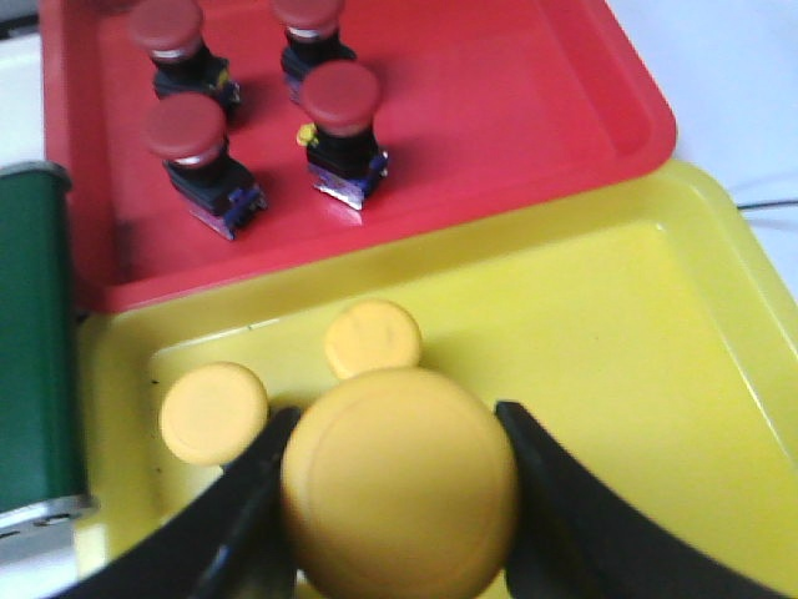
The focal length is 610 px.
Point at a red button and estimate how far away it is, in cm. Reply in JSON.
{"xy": [339, 94], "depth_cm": 28.1}
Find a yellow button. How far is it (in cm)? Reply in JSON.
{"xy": [400, 486], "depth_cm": 8.9}
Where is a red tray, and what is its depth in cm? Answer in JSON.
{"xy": [521, 102], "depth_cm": 37.5}
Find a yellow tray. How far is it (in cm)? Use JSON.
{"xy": [625, 308], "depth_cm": 31.7}
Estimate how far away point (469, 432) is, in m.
0.092
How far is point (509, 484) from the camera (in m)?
0.090
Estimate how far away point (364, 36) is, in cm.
39.8
